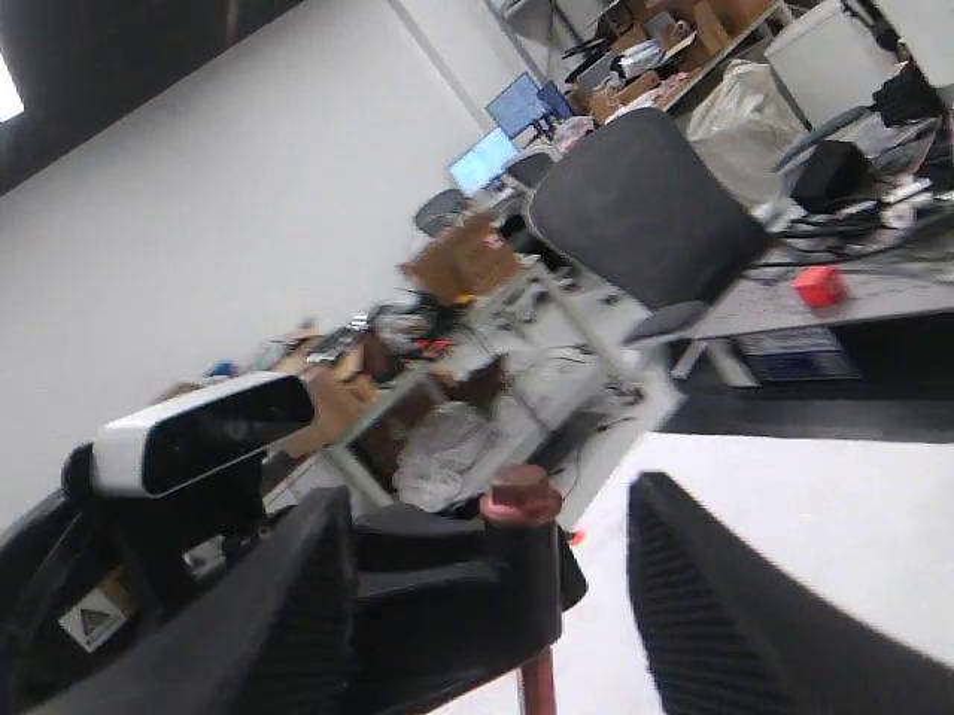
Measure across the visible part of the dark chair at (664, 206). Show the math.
Real size ~ 32.3 cm
Edge pixels: (592, 270), (707, 170)
Apparent size = sqrt((707 - 592)**2 + (270 - 170)**2) = 152 px
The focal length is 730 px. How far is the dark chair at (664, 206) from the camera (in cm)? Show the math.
Distance from the camera = focal length * real size / apparent size = 730 * 32.3 / 152 = 155.1 cm
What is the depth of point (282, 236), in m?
3.144
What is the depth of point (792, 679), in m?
0.068
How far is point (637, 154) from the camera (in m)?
1.481
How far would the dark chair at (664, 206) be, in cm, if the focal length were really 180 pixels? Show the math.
Distance from the camera = focal length * real size / apparent size = 180 * 32.3 / 152 = 38.2 cm
